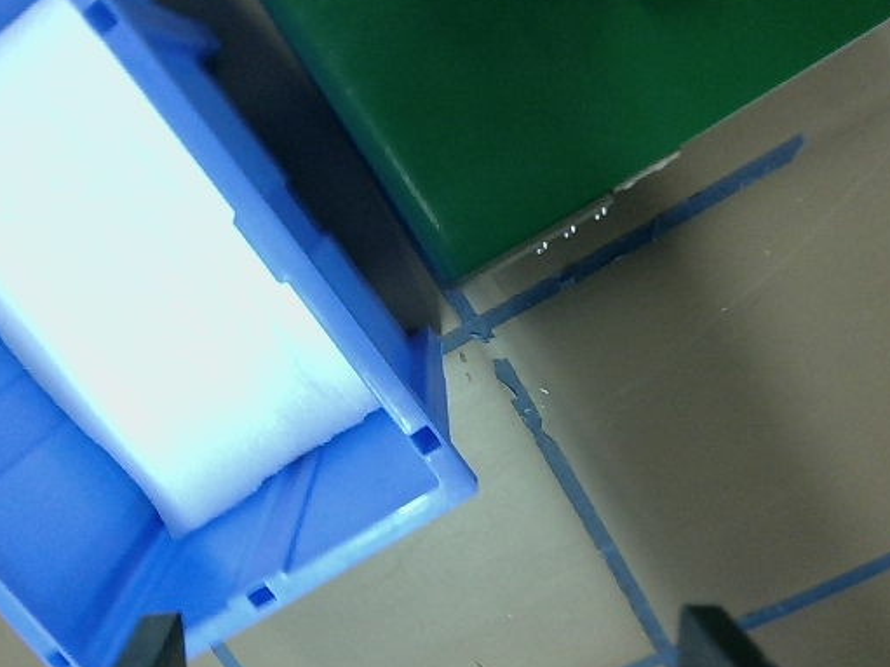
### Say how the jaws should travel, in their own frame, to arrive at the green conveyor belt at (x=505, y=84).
Right: 1.8 in, up: 5.6 in and forward: 7.3 in

